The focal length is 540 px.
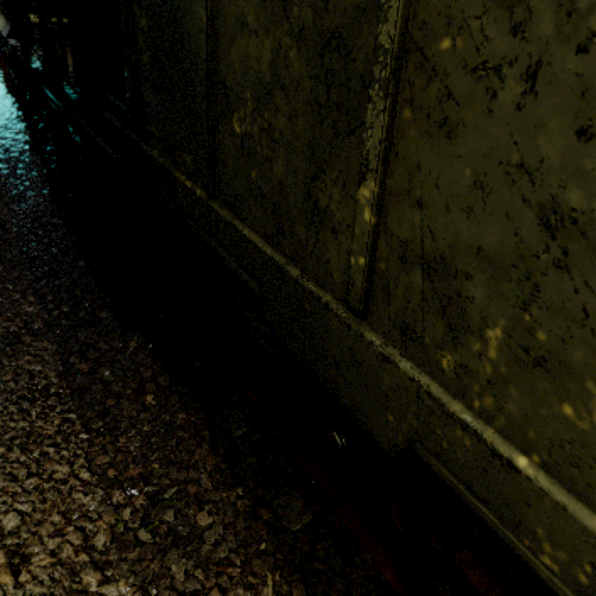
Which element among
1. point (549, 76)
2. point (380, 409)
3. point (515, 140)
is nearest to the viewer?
point (549, 76)

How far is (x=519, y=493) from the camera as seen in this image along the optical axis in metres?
1.46

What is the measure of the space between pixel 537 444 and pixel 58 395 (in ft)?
11.9

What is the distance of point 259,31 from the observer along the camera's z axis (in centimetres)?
211

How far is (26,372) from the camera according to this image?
4267 millimetres

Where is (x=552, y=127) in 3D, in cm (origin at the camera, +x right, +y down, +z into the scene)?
(56, -37, 115)

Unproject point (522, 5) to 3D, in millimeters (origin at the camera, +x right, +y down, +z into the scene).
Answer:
(494, -643, 1136)

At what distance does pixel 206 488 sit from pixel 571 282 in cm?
273

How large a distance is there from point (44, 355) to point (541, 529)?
4092mm

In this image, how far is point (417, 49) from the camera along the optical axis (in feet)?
4.66

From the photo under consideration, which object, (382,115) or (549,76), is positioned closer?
(549,76)

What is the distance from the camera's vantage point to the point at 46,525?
10.3ft

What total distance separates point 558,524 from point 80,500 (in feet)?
9.30

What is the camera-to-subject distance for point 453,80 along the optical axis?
52.9 inches

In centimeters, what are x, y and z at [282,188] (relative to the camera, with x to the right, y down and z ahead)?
(-6, -47, 223)

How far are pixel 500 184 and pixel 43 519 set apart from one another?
310 centimetres

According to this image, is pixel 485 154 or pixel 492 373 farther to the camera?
pixel 492 373

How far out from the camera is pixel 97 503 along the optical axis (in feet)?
11.0

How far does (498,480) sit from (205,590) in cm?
200

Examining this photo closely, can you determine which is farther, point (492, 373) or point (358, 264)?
point (358, 264)

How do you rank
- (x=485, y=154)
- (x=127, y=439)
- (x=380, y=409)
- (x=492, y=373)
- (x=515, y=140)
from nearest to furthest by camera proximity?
(x=515, y=140)
(x=485, y=154)
(x=492, y=373)
(x=380, y=409)
(x=127, y=439)

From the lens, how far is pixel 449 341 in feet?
5.20

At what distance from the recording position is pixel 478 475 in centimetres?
157
